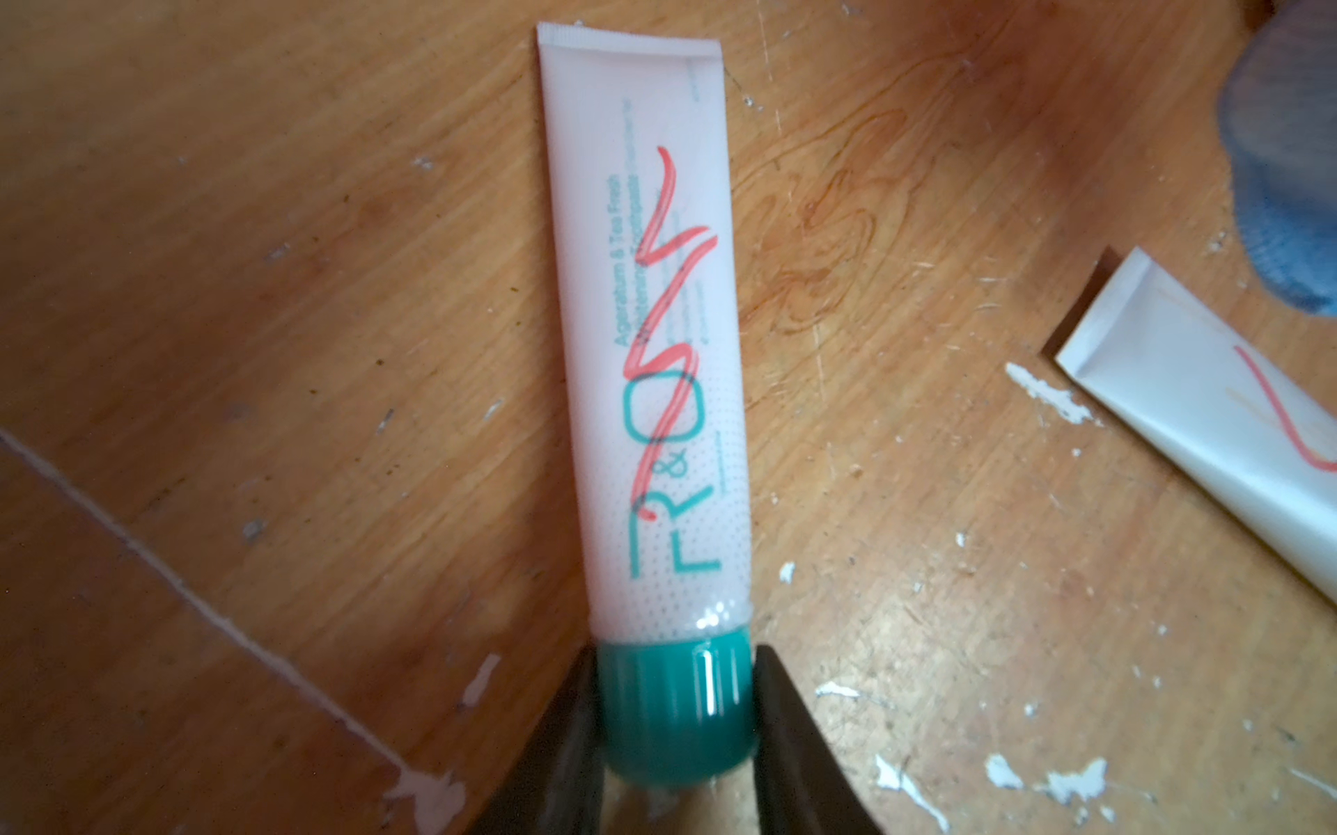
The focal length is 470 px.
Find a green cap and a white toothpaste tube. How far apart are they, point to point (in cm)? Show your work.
Green cap: at (677, 712), depth ≈ 7.8 cm
White toothpaste tube: at (650, 362), depth ≈ 9.2 cm
Difference in the image plane ≈ 5.6 cm
Depth difference = 9.2 − 7.8 = 1.4 cm
Straight-line distance = √(difference in the image plane² + depth difference²) = √(5.6² + 1.4²) = 5.8 cm
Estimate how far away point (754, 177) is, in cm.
12.8
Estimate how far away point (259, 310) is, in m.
0.100
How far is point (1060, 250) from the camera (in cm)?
14.3
